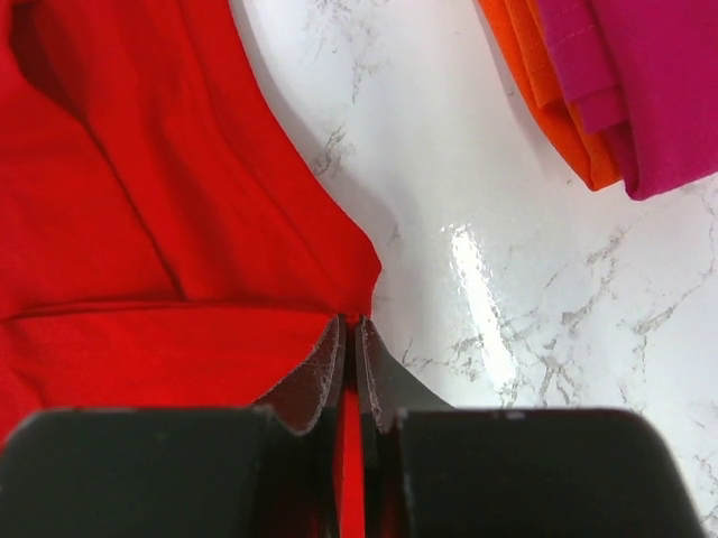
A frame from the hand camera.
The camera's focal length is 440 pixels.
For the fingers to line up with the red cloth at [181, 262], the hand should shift 7 cm to the left.
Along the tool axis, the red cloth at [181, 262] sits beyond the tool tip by 3 cm.
